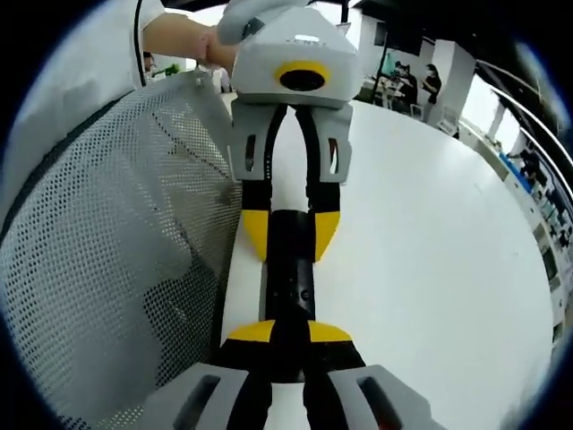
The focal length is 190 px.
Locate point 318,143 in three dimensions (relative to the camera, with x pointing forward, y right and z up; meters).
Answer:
(0.124, 0.022, 0.061)

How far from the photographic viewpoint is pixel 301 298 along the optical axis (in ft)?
0.477

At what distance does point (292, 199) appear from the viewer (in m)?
0.216

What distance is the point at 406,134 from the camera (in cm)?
41.2

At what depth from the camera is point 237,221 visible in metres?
0.209

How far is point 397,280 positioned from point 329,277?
0.073 meters

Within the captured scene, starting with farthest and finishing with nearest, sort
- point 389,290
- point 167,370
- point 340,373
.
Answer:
point 389,290 > point 167,370 > point 340,373

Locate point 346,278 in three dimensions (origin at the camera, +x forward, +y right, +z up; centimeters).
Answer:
(16.4, 5.4, -4.5)

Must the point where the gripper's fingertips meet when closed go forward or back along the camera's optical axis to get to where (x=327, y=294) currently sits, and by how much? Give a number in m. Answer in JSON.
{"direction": "forward", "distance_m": 0.026}

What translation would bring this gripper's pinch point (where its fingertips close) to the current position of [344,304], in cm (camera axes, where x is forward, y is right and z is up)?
(2.1, 3.8, -1.0)

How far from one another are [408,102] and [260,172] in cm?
249.6

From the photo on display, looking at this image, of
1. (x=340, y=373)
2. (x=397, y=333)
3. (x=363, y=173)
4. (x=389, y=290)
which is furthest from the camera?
(x=363, y=173)

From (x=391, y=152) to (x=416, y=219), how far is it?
18.2 centimetres

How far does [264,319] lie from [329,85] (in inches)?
6.56

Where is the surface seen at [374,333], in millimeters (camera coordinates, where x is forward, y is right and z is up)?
(132, 75, -90)

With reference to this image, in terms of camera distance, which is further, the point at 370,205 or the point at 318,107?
the point at 370,205

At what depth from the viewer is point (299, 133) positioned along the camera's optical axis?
325 millimetres

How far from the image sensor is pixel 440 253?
183 mm

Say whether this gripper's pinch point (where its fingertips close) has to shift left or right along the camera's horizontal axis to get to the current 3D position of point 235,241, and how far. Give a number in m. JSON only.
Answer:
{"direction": "left", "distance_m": 0.061}

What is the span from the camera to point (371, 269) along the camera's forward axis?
0.170 m

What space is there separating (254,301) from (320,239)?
7.5 cm

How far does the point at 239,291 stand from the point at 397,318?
0.481 feet

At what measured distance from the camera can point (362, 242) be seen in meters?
0.188

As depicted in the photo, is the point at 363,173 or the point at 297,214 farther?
the point at 363,173

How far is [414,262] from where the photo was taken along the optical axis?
0.572 feet

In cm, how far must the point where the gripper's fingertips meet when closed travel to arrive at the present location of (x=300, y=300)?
1.7
